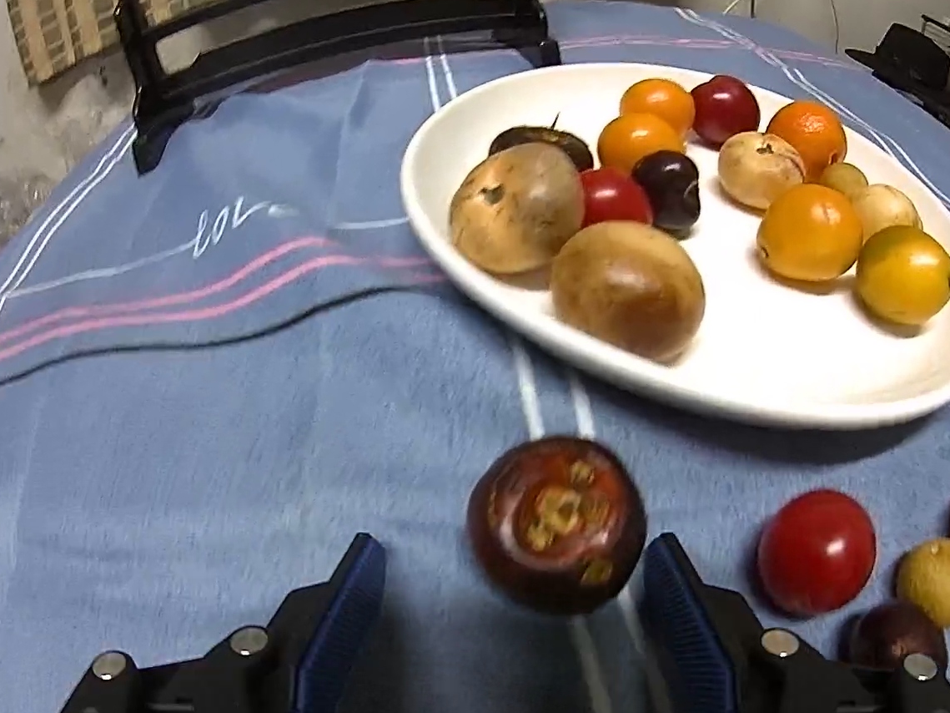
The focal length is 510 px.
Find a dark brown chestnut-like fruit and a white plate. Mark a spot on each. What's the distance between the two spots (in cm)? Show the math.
Dark brown chestnut-like fruit: at (556, 521), depth ≈ 10.7 cm
White plate: at (774, 356), depth ≈ 15.4 cm
Gap in the image plane ≈ 8.8 cm
Depth gap = 15.4 - 10.7 = 4.7 cm
Straight-line distance = sqrt(gap in the image plane^2 + depth gap^2) = sqrt(8.8^2 + 4.7^2) = 10.0 cm
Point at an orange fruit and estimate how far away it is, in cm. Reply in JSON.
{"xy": [806, 125], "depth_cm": 19.0}
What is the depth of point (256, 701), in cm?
6.1
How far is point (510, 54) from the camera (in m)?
0.376
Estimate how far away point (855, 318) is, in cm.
16.4
